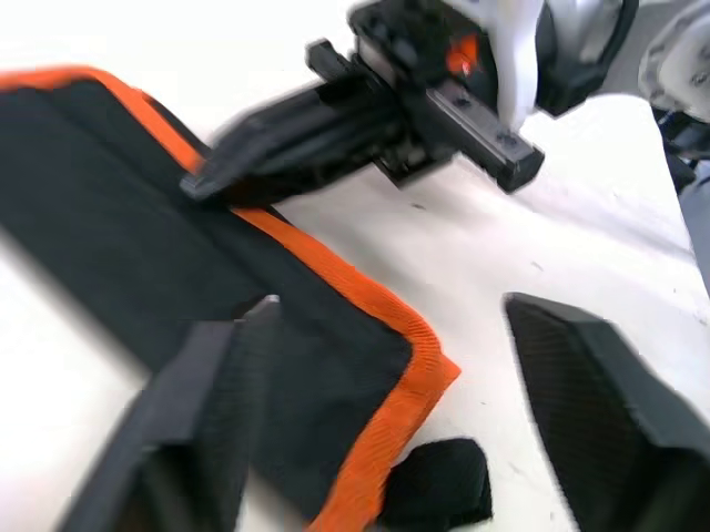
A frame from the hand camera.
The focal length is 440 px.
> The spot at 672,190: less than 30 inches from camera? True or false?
True
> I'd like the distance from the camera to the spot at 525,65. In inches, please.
5.9 inches
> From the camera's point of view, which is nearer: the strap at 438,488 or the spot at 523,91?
The strap at 438,488
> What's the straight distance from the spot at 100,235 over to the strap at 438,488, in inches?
4.9 inches
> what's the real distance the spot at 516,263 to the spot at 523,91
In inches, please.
3.2 inches
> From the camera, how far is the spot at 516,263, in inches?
8.0 inches
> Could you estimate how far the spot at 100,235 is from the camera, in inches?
5.2 inches
